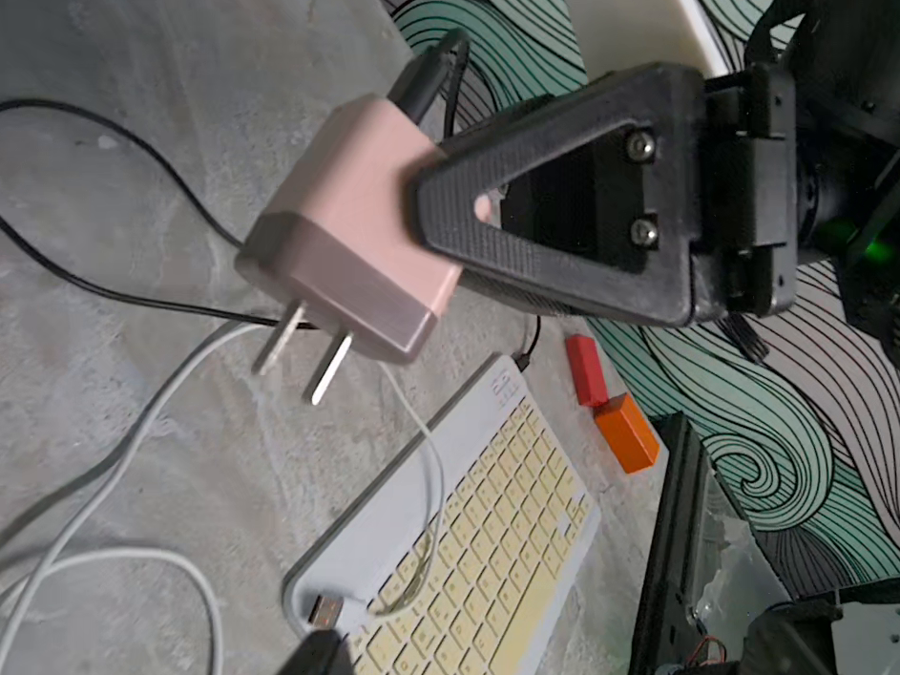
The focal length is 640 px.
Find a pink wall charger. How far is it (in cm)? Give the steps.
Pixel: (348, 238)
Opposite edges: (271, 200), (441, 316)
Size in the image = sqrt((441 - 271)**2 + (316 - 200)**2) = 206 px
Real size ~ 4.4 cm
Depth = focal length * real size / size in the image = 640 * 4.4 / 206 = 13.7 cm
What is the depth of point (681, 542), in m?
0.596
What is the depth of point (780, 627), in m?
0.090
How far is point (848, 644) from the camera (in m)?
0.411
